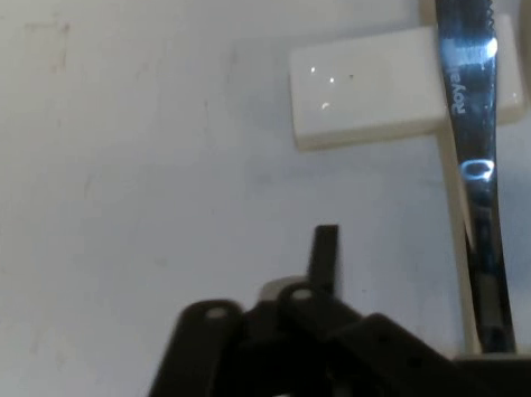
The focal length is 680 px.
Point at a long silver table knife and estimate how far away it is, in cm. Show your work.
Pixel: (466, 22)
Edge pixels: (449, 107), (496, 104)
Size in the image = √((496 − 449)² + (107 − 104)²) = 47 px
Physical size ≈ 1.4 cm
Depth = focal length × physical size ÷ size in the image = 680 × 1.4 ÷ 47 = 20.3 cm
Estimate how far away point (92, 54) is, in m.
0.255
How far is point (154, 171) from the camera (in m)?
0.240
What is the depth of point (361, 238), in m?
0.222
